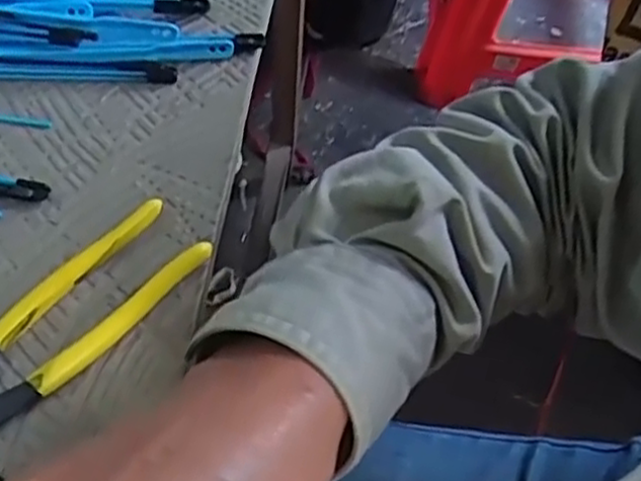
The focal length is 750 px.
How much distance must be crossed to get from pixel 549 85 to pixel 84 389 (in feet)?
0.805

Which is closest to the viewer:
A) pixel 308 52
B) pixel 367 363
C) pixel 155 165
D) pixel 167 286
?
pixel 367 363

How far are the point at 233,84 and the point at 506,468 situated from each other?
1.063ft

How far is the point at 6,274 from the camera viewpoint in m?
0.368

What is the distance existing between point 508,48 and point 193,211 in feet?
3.088

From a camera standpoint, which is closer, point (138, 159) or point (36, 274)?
point (36, 274)

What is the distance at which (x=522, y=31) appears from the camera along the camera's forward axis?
140.5 cm

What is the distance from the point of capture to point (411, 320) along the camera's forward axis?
10.03 inches

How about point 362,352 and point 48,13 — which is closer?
point 362,352

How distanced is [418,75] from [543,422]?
1.969 feet

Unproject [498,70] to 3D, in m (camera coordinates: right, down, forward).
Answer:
(0.291, -0.280, 1.280)

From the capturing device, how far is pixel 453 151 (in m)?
0.301

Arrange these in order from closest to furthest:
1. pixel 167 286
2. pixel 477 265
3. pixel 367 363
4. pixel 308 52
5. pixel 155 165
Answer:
pixel 367 363, pixel 477 265, pixel 167 286, pixel 155 165, pixel 308 52

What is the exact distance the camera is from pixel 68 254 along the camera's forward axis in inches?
14.83

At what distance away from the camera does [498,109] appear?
32.1 centimetres

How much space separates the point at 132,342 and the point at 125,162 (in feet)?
0.352

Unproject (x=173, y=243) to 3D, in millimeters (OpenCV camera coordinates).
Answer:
(-76, 2, 382)

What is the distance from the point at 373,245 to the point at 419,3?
120.8 centimetres

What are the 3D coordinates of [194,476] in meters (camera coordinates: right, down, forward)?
(-0.031, 0.058, 0.183)

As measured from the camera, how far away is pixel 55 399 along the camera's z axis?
33.9 centimetres

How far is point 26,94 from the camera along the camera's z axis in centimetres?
42.3

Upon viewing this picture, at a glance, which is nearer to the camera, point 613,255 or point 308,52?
point 613,255

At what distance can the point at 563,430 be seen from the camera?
1177mm
